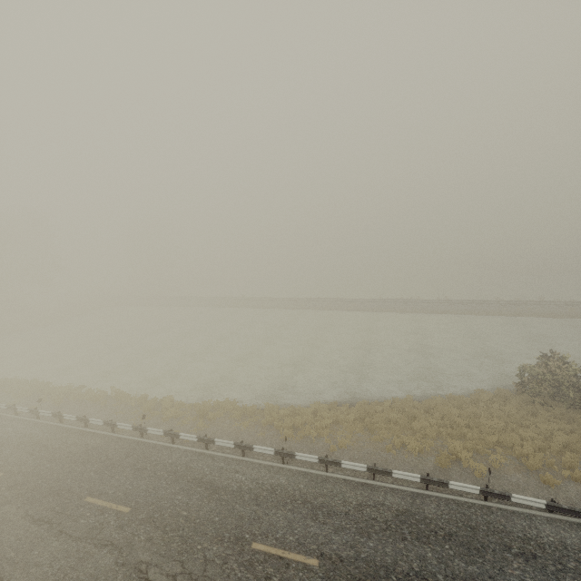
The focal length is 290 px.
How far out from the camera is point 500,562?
28.8 ft

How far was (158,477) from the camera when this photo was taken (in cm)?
1279

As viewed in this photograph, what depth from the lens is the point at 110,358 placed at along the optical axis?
2925 centimetres

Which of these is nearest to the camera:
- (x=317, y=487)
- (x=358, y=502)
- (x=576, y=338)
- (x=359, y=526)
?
(x=359, y=526)

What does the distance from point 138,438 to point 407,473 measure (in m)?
13.4

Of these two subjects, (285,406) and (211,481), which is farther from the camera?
(285,406)

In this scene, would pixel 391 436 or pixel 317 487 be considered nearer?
pixel 317 487

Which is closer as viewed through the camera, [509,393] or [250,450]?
[250,450]

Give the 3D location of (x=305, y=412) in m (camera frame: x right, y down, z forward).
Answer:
(0.87, 7.07, 16.81)

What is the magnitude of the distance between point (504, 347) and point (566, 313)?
13.8 metres

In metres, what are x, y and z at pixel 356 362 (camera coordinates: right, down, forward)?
(5.62, 6.16, 24.80)

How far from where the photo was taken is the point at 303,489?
463 inches

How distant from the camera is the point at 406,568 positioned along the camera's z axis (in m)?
8.74

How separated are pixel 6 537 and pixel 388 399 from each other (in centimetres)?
1788

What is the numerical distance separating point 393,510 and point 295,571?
4078 millimetres

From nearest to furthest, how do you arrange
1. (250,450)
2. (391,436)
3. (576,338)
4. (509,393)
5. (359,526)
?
(359,526)
(250,450)
(391,436)
(509,393)
(576,338)

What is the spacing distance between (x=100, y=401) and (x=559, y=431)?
26731mm

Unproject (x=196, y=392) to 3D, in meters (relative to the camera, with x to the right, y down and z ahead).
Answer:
(-6.89, 7.49, 21.30)

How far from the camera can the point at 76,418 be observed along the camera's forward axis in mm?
16500

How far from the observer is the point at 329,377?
22516 millimetres

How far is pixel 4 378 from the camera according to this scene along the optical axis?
25.9 metres
